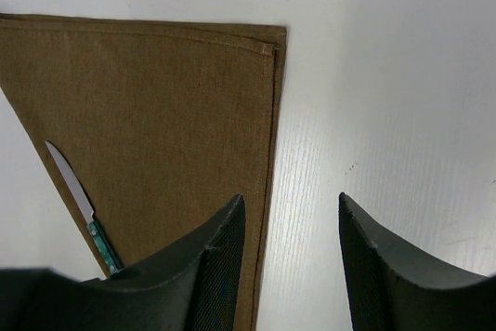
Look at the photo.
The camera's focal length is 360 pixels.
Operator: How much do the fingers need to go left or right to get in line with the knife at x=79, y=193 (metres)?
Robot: About 0.251 metres left.
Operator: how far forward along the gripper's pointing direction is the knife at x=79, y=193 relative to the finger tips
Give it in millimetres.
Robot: The knife at x=79, y=193 is 155 millimetres ahead.
